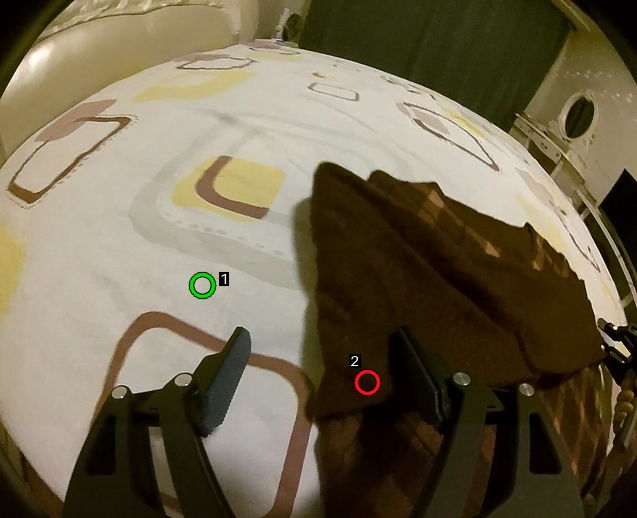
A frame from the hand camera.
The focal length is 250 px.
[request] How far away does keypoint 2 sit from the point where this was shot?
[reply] 3.8 inches.
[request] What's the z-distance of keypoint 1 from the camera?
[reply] 4.7 inches.
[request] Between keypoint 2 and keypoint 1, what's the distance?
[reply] 3.8 inches.
